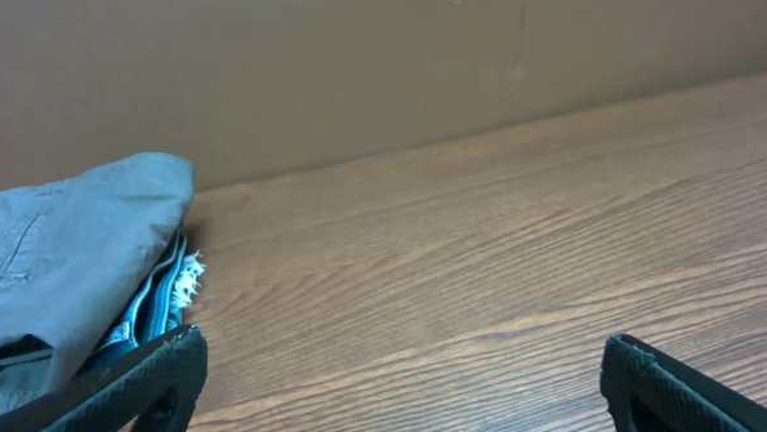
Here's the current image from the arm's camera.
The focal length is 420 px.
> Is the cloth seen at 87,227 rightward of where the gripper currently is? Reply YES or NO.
NO.
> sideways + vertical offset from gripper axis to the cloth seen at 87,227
Left by 0.279 m and down by 0.108 m.
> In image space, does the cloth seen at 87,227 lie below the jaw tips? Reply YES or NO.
NO.
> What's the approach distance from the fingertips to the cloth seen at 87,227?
Roughly 0.243 m.
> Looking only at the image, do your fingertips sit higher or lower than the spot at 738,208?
Lower.
